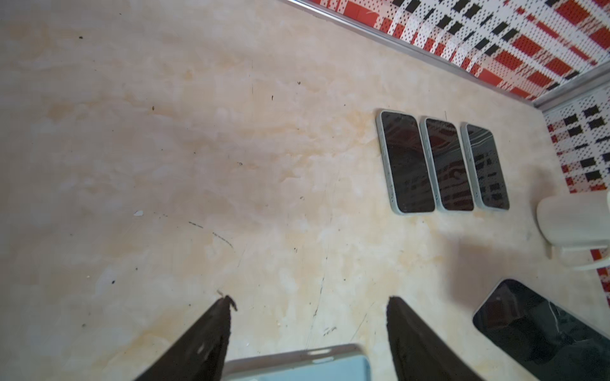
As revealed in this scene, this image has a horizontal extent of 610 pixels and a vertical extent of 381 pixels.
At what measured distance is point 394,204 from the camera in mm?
287

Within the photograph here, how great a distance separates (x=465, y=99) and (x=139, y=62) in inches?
21.16

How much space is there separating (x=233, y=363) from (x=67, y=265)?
0.496ft

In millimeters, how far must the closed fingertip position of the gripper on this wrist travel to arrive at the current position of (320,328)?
151

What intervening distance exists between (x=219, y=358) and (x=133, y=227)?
162mm

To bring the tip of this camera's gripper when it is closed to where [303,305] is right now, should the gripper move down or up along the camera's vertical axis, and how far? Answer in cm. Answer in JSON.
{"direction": "down", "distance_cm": 6.1}

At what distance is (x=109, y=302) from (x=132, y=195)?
0.271 ft

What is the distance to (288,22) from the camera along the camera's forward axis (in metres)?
0.319

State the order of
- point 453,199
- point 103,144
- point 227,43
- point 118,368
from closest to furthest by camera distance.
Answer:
1. point 118,368
2. point 103,144
3. point 227,43
4. point 453,199

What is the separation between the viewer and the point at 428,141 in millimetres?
342

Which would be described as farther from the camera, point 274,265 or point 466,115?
point 466,115

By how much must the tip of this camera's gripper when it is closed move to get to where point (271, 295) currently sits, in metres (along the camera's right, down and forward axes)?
(-0.037, 0.048, 0.116)

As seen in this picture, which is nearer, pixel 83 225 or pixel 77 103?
pixel 83 225

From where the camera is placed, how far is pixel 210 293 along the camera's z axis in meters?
0.194

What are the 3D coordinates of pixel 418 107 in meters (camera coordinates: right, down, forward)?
(0.188, -0.131, 0.373)

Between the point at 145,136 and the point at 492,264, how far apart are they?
488 mm

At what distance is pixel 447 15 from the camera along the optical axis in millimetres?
411

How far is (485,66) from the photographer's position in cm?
49.5

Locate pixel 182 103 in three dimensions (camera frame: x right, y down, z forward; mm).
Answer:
(-138, -86, 232)

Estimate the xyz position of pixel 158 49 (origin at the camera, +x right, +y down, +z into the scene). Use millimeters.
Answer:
(-170, -145, 239)

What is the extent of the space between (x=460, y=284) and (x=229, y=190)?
1.073 ft

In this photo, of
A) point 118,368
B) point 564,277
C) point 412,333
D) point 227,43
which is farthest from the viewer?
point 564,277

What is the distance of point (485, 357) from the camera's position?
0.922 ft

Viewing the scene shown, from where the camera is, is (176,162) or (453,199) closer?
(176,162)

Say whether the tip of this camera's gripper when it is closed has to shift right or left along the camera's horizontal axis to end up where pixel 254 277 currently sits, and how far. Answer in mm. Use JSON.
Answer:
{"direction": "left", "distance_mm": 54}

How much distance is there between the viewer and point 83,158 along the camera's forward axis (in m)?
0.190

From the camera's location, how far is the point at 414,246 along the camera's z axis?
0.290 m
